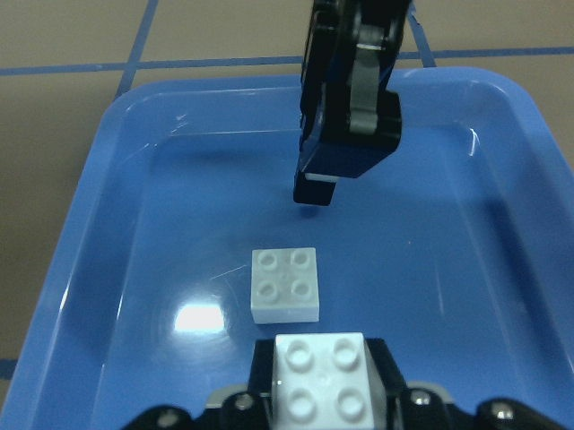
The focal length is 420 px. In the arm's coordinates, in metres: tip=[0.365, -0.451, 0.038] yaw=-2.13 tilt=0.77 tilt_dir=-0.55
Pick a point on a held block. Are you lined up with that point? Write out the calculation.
Held block: at (320, 366)
Spot straight below the gripper: (319, 364)
Gap right in the image: about 0.000 m
Gap up in the image: about -0.007 m
Image right, in the arm's axes = (cos(yaw), sin(yaw)) = (cos(-2.13), sin(-2.13)) = (-0.531, -0.848)
Image up, in the arm's axes = (-sin(yaw), cos(yaw)) = (0.848, -0.531)
Move = gap right * image right + gap up * image up = 0.000 * (-0.531, -0.848) + (-0.007) * (0.848, -0.531) = (-0.006, 0.004) m
New position = tip + move = (0.365, -0.451) + (-0.006, 0.004) = (0.359, -0.447) m
Length of the move = sqrt((-0.006)^2 + 0.004^2) = 0.007 m
Lined up (within 0.02 m)? 0.007 < 0.02, so yes
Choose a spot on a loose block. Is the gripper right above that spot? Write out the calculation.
Loose block: at (284, 284)
Spot straight below the gripper: (319, 364)
Gap right in the image: about -0.013 m
Gap up in the image: about 0.044 m
Image right, in the arm's axes = (cos(yaw), sin(yaw)) = (cos(-2.13), sin(-2.13)) = (-0.531, -0.848)
Image up, in the arm's axes = (-sin(yaw), cos(yaw)) = (0.848, -0.531)
Move = gap right * image right + gap up * image up = -0.013 * (-0.531, -0.848) + 0.044 * (0.848, -0.531) = (0.044, -0.012) m
New position = tip + move = (0.365, -0.451) + (0.044, -0.012) = (0.409, -0.463) m
Length of the move = sqrt(0.044^2 + (-0.012)^2) = 0.046 m
Lined up (within 0.02 m)? 0.046 >= 0.02, so no
